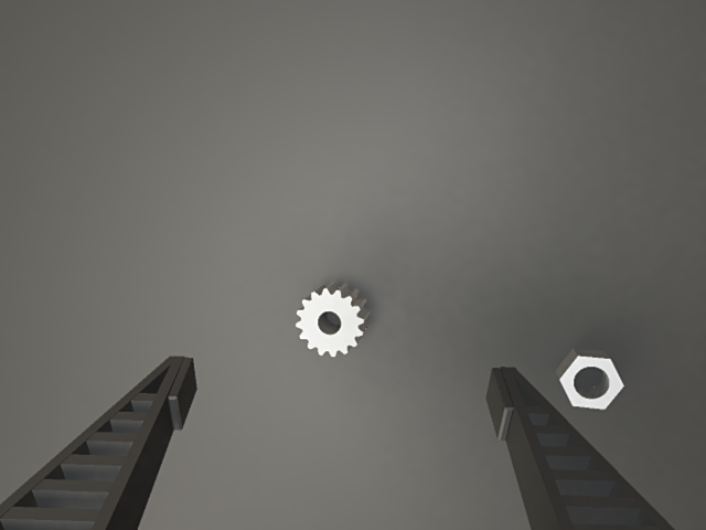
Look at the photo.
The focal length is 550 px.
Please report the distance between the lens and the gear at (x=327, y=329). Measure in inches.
8.7

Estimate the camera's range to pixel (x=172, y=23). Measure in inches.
8.8

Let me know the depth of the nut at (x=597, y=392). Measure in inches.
8.2

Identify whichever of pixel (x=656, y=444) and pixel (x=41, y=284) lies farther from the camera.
pixel (x=41, y=284)

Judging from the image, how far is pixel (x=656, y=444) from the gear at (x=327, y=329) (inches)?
5.3

